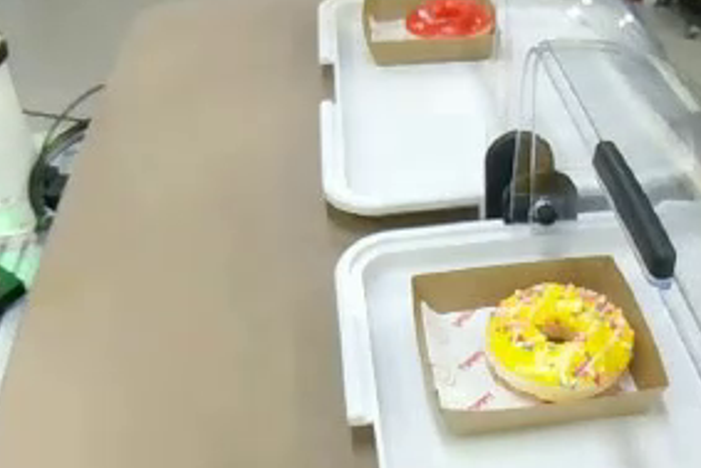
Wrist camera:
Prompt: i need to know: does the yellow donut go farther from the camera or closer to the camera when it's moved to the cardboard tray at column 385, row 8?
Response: farther

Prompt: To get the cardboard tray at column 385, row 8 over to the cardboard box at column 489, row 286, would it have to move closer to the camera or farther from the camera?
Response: closer

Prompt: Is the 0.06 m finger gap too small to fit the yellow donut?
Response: yes

